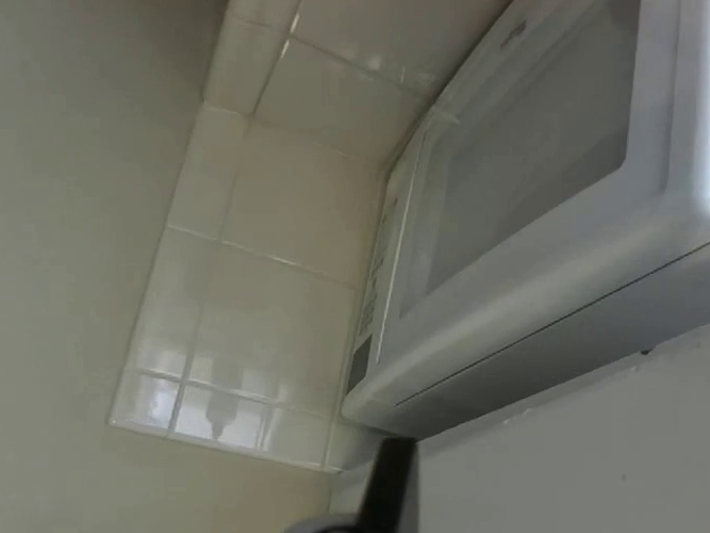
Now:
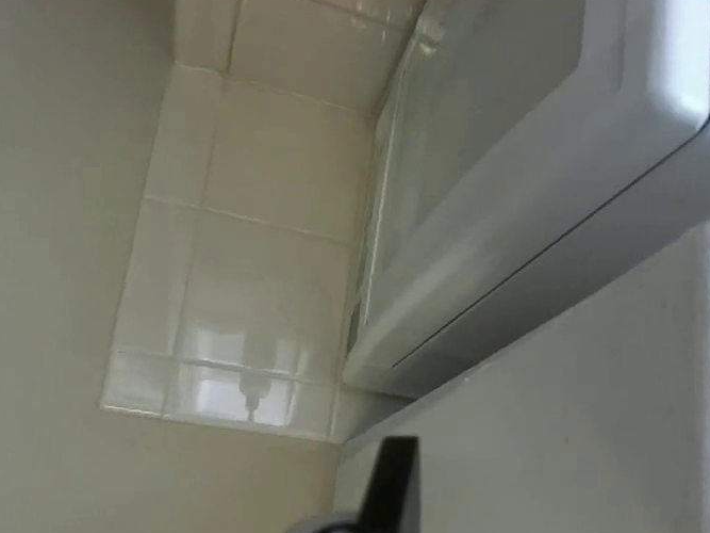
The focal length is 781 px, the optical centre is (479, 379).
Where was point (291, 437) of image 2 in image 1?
[287, 464]
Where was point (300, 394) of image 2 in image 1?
[297, 424]
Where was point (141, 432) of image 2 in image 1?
[145, 449]
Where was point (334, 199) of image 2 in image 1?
[342, 244]
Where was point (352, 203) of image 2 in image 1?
[359, 248]
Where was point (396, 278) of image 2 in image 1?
[417, 325]
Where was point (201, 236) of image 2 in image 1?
[216, 267]
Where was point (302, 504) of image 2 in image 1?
[293, 530]
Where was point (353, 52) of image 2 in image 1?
[376, 113]
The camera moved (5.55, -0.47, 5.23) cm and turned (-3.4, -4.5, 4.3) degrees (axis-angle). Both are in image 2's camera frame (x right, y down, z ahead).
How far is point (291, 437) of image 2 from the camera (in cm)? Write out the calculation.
Same point in image 1: (287, 464)
Lens distortion: small
Corrected for the turn = (287, 464) rotated by (3.4, 4.5, -4.3) degrees = (357, 428)
Parallax in x = 357 - 291 = 66 px
Pixels from centre = 357 - 479 = -122 px
Depth = (focal length × move right - pixels from centre × move ahead) / parallax = (781 × 5.55 - (-122) × 5.23) / 66 = (4334.55 - (-638.06)) / 66 = 4972.61 / 66 = 75.3 cm
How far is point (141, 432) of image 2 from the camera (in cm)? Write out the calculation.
Same point in image 1: (145, 449)
Lens distortion: small
Corrected for the turn = (145, 449) rotated by (3.4, 4.5, -4.3) degrees = (221, 423)
Parallax in x = 221 - 141 = 80 px
Pixels from centre = 221 - 479 = -258 px
Depth = (focal length × move right - pixels from centre × move ahead) / parallax = (781 × 5.55 - (-258) × 5.23) / 80 = (4334.55 - (-1349.34)) / 80 = 5683.89 / 80 = 71.0 cm
